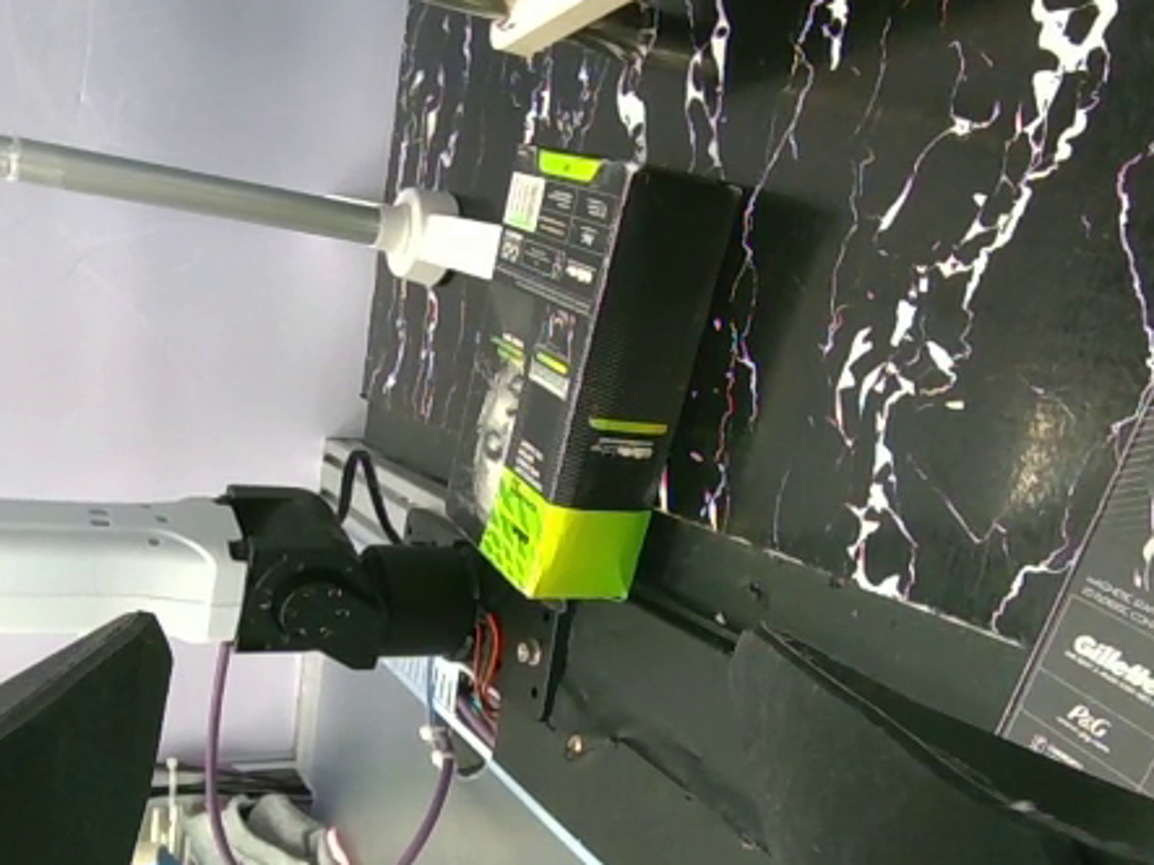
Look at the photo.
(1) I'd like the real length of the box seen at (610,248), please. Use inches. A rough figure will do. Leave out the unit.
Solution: 7
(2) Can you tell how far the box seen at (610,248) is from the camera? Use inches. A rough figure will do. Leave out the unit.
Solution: 15
